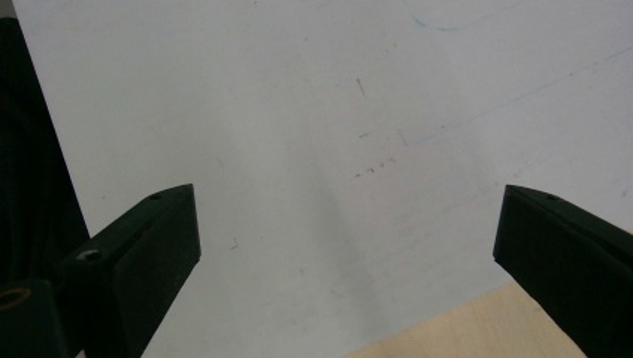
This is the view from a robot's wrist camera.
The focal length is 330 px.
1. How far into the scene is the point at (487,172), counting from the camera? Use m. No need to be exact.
0.25m
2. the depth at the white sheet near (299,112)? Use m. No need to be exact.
0.25m
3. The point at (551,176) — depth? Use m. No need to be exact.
0.25m
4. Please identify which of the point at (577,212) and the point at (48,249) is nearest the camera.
The point at (577,212)
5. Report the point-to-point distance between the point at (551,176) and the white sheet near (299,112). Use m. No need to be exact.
0.20m
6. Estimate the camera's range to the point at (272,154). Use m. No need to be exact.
0.25m
